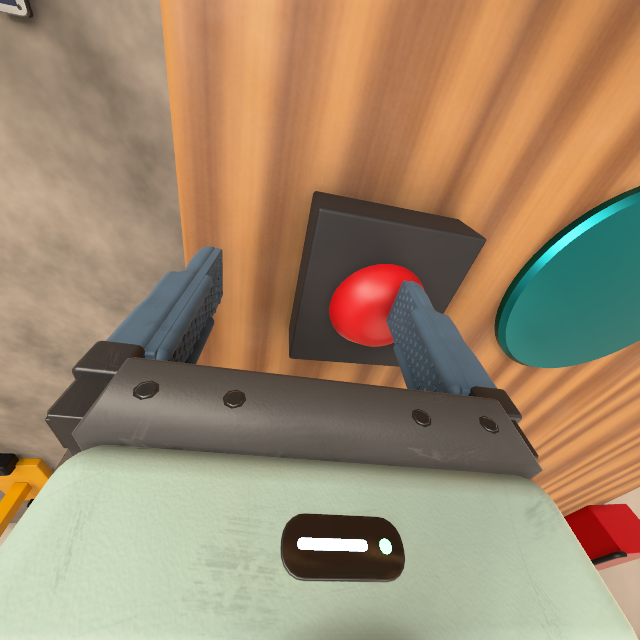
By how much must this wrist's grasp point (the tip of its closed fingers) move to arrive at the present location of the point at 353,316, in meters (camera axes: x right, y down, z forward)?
(0.024, 0.016, 0.013)

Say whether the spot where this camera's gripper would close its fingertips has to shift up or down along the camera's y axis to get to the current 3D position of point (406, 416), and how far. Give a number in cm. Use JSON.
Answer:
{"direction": "down", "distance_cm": 4.0}

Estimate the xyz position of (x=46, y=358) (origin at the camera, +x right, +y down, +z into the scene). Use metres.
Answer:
(-1.224, 0.172, 1.245)

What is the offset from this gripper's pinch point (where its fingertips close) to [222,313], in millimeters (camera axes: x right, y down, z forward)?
(-71, 13, 64)

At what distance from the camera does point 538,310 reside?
232mm

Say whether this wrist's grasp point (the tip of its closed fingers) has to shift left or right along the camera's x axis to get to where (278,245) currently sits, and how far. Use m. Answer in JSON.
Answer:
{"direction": "left", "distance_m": 0.023}

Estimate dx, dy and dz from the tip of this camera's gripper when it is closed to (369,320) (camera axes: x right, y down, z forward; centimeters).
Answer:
(3.4, 1.8, 1.4)

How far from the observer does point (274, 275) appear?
200mm

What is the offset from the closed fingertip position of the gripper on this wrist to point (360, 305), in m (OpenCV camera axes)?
(0.028, 0.009, 0.009)

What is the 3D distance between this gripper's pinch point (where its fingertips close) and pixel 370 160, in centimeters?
8.1

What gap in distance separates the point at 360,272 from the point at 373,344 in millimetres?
50

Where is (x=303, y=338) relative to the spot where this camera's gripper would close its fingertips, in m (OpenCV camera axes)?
(-0.007, 0.031, 0.041)

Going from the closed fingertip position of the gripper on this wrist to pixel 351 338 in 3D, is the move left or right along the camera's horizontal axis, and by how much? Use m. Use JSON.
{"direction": "right", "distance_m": 0.025}

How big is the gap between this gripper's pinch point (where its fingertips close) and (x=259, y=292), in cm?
6.8

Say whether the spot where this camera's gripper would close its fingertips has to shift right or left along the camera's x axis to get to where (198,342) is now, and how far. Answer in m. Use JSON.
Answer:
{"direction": "left", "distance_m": 0.046}

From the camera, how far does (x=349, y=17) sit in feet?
0.406

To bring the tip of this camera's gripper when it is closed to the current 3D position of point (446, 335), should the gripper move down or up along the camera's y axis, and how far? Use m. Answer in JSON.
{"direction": "down", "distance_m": 0.024}

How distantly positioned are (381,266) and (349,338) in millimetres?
51

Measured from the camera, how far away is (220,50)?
0.414 ft

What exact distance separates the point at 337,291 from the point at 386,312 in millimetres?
32
